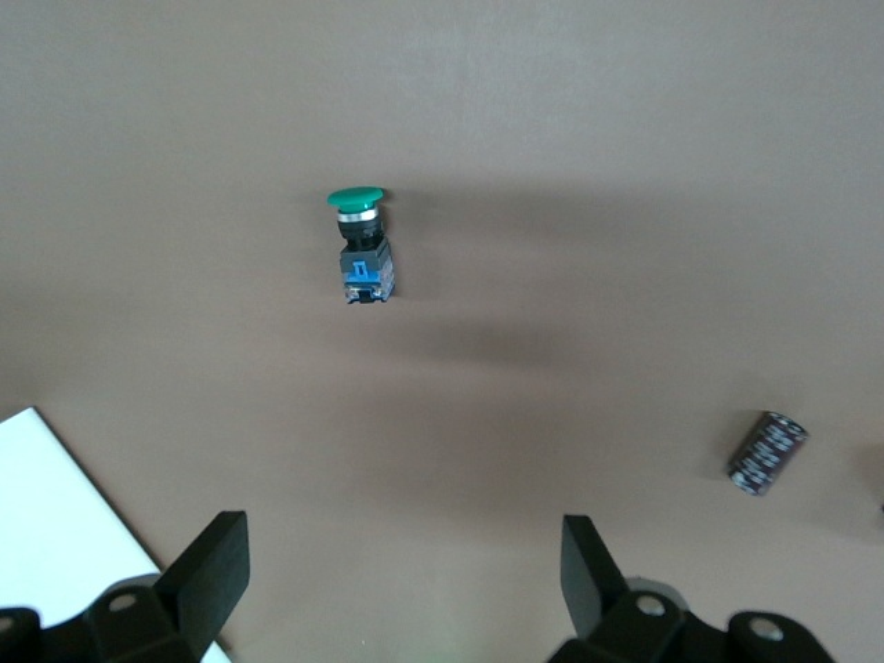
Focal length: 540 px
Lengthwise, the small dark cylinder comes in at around 0.066 metres.
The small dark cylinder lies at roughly 0.406 metres from the camera.
